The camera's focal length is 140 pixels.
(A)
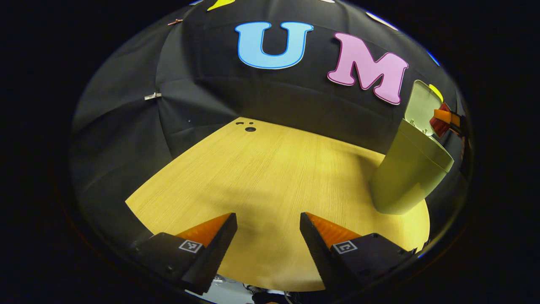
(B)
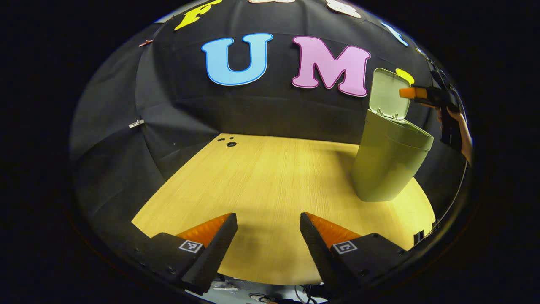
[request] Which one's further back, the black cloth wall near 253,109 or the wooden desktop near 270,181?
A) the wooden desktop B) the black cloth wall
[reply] B)
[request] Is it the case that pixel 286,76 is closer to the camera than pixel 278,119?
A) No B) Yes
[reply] B)
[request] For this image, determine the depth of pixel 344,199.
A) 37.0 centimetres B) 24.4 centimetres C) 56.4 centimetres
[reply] A)
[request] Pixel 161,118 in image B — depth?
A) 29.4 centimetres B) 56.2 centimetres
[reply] B)
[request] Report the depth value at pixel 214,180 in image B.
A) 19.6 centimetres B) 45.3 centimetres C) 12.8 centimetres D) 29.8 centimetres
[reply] B)
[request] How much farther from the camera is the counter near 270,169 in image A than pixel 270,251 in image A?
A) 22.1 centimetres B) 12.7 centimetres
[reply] A)
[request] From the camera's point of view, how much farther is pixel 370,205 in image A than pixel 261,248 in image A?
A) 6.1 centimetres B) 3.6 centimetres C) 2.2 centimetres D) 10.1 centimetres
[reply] D)
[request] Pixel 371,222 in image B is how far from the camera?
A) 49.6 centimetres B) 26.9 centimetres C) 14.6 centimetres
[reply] B)
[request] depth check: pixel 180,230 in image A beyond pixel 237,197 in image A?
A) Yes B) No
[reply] B)
